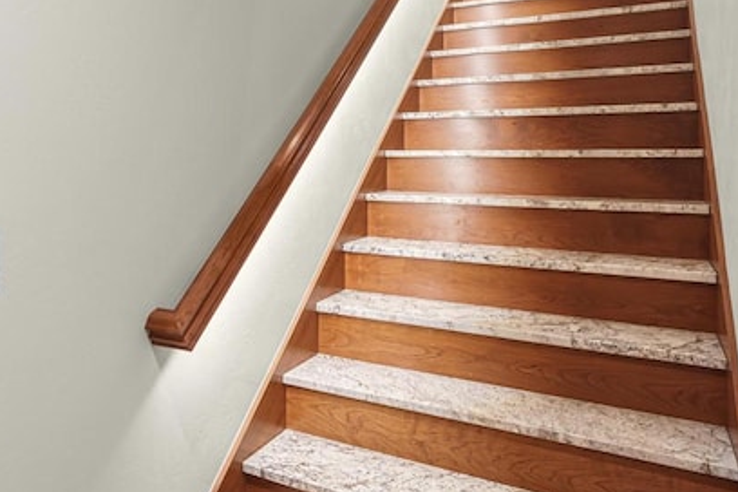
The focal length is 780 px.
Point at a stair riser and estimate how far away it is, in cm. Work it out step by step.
Location: (532, 366)
Edges: (319, 333), (724, 398)
Span in pixels = √((724 − 319)² + (398 − 333)²) = 410 px
Actual span ≈ 100.5 cm
Distance from the camera = focal length × actual span ÷ span in pixels = 780 × 100.5 ÷ 410 = 191.2 cm
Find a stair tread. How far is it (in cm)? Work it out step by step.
Location: (529, 413)
Edges: (286, 373), (735, 456)
Span in pixels = √((735 − 286)² + (456 − 373)²) = 457 px
Actual span ≈ 104.9 cm
Distance from the camera = focal length × actual span ÷ span in pixels = 780 × 104.9 ÷ 457 = 179.0 cm
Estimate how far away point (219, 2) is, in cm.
182.9
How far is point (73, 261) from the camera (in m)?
1.460
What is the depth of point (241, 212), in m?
1.832
